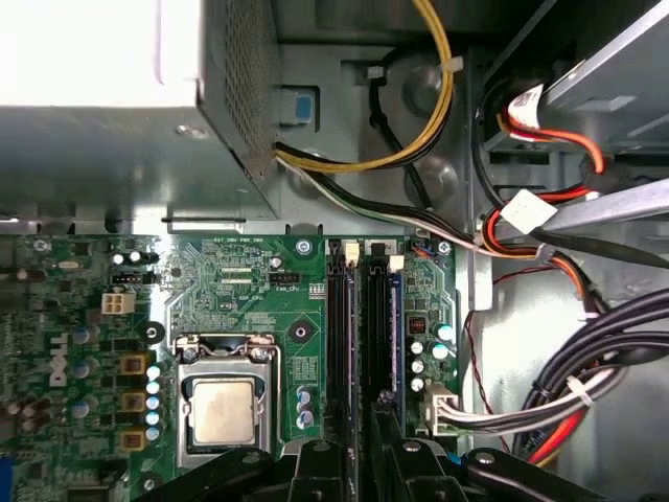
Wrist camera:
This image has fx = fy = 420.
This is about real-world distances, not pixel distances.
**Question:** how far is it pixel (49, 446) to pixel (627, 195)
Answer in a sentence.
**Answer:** The segment joining pixel (49, 446) and pixel (627, 195) has a length of 0.264 m.

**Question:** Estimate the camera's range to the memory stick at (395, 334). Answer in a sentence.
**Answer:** The range from the camera to the memory stick at (395, 334) is 0.195 m.

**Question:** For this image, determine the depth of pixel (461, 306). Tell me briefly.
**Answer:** Along the camera's viewing axis, pixel (461, 306) is 0.223 m out.

